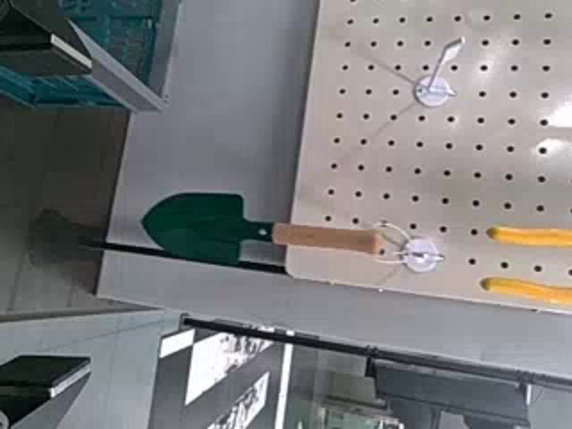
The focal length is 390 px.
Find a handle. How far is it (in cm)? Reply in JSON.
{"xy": [358, 240], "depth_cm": 30.4}
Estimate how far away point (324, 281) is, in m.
0.41
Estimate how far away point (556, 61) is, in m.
0.39
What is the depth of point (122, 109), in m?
0.53
